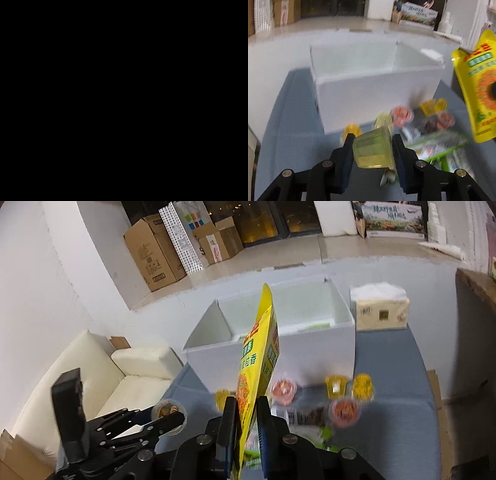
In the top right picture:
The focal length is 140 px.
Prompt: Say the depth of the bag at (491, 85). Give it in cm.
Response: 11.2

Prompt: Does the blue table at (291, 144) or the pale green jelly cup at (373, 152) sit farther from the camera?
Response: blue table

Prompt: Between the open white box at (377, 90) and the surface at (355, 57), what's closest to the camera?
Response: open white box at (377, 90)

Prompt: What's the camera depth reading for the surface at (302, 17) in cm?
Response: 76.5

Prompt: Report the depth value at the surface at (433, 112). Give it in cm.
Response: 31.7

